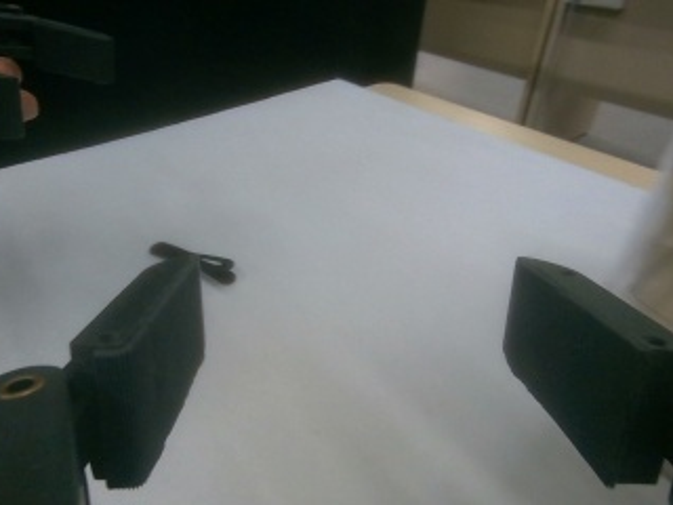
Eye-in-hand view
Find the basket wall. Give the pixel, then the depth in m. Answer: no basket wall in this image
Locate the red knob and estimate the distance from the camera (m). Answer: no red knob in view
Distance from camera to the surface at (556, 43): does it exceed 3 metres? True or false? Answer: false
